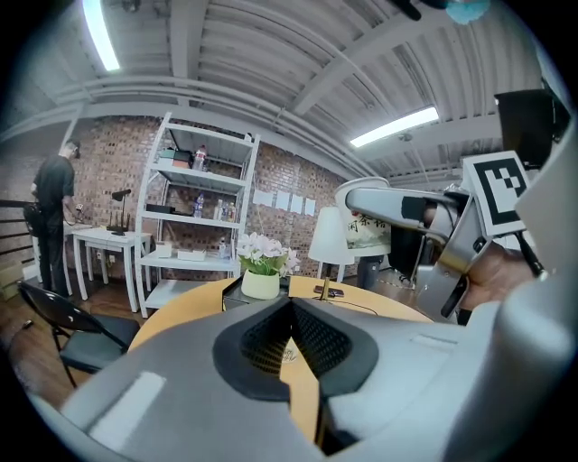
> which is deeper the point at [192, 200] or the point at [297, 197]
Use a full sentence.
Between the point at [297, 197] and the point at [192, 200], the one that lies farther from the camera is the point at [297, 197].
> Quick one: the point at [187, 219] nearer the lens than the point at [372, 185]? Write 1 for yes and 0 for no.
0
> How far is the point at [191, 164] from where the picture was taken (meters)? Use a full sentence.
Judging by eye, the point at [191, 164] is 1.075 m from the camera.
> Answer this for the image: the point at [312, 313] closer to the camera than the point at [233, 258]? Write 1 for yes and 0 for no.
1
